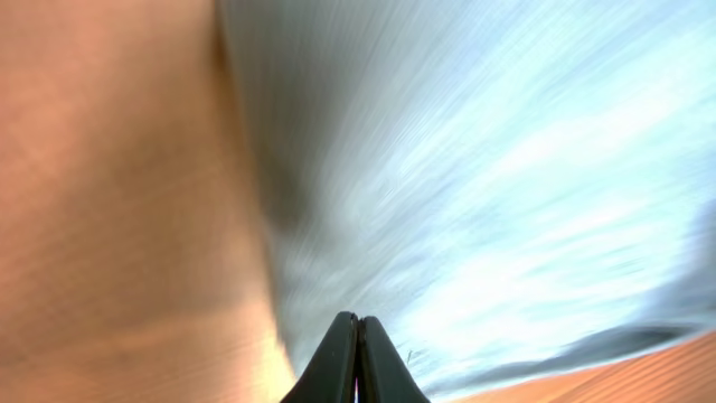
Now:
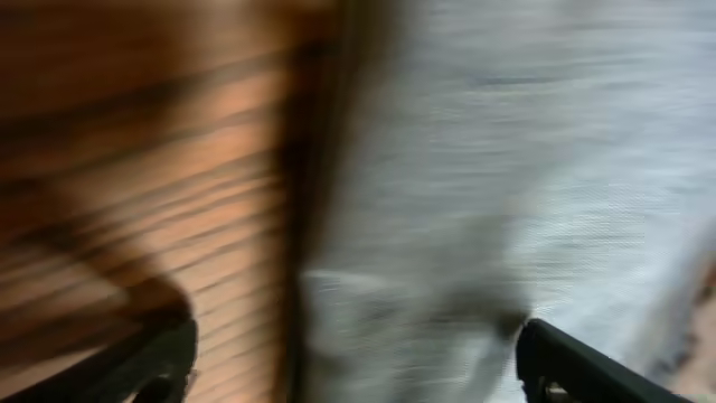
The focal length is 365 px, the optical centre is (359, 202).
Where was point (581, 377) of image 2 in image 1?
on the gripper
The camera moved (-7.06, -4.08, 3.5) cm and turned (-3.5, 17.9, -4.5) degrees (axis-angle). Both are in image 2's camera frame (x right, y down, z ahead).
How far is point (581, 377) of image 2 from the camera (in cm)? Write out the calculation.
In image 1: it moves with the camera, so can't triangulate
Estimated depth: about 6.9 cm
